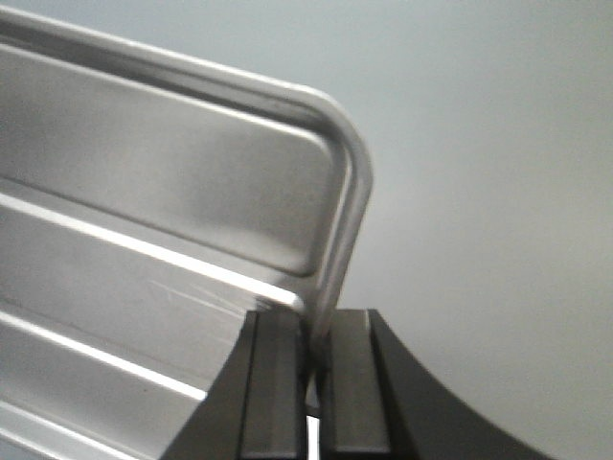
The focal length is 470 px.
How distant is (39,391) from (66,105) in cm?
8.9

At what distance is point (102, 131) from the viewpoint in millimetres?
117

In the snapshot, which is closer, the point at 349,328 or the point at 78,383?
the point at 349,328

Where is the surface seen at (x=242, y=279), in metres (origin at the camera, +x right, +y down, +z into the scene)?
(-0.016, 0.016, 0.119)

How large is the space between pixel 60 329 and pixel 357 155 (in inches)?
4.00

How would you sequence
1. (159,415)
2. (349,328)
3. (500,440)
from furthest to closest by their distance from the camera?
(159,415)
(349,328)
(500,440)

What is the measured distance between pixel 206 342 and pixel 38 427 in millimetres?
70

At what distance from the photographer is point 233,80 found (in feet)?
0.33

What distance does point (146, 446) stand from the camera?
5.62 inches

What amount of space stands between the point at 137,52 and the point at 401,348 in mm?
85

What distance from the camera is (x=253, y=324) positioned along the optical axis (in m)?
0.11

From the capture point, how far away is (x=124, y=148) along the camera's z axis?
117mm

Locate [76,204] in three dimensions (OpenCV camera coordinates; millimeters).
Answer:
(-61, -3, 127)

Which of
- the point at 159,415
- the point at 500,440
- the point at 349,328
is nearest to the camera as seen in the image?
the point at 500,440

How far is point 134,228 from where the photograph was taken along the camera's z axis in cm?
12.5

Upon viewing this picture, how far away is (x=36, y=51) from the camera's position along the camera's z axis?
0.380ft

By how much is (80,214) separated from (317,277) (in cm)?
6.6

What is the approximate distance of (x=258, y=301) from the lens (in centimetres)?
11.7

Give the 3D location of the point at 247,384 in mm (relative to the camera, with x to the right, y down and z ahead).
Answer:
(-10, 31, 85)

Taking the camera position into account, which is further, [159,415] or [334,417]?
[159,415]

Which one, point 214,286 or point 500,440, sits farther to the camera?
point 214,286

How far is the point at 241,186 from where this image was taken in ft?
0.36

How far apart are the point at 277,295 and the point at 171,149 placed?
0.04 m
